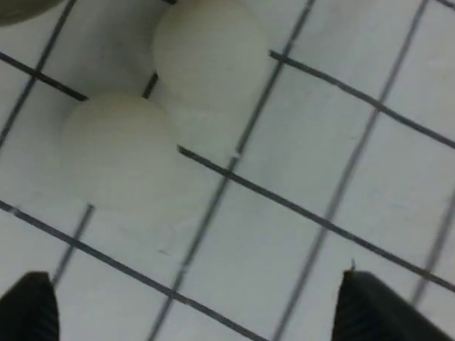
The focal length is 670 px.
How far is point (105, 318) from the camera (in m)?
0.253
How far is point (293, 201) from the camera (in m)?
0.263
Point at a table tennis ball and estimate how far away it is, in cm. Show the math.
Position in the image: (211, 46)
Edges: (157, 25), (264, 79)
Apparent size = sqrt((264 - 157)^2 + (79 - 25)^2) = 120 px
Real size ≈ 4.7 cm
Depth = focal length * real size / apparent size = 670 * 4.7 / 120 = 26.2 cm
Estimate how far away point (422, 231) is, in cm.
26.5
